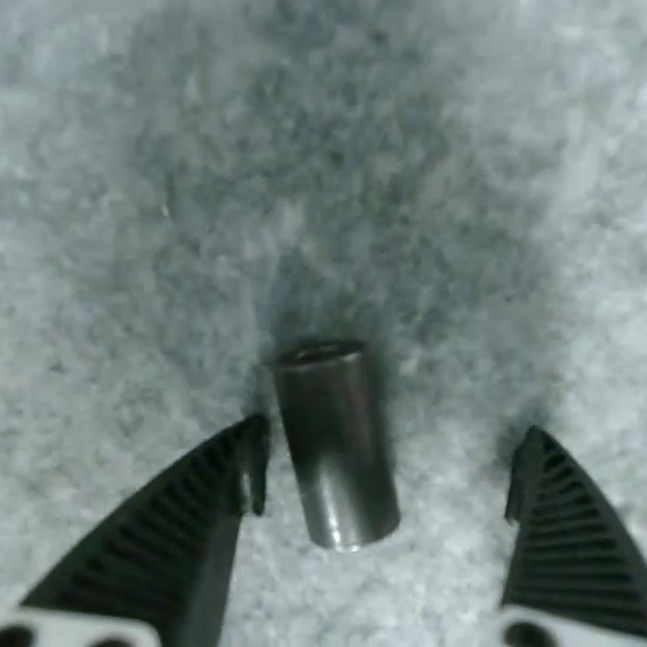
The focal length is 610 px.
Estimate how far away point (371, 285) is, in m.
0.115
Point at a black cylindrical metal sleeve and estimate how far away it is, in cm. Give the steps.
Pixel: (326, 384)
Opposite edges: (315, 344), (361, 545)
Apparent size = √((361 - 315)² + (545 - 344)²) = 206 px
Physical size ≈ 3.7 cm
Depth = focal length × physical size / apparent size = 610 × 3.7 / 206 = 11.0 cm
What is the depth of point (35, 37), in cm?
10.5
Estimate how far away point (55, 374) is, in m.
0.115
